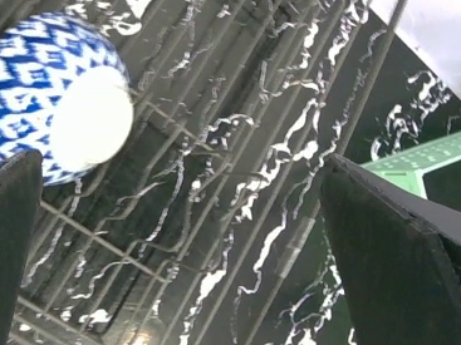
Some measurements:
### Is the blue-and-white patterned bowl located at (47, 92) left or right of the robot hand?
left

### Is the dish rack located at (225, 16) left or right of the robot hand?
right

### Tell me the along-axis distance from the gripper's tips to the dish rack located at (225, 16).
28.0 centimetres

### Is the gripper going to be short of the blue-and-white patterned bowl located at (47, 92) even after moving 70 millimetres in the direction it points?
yes

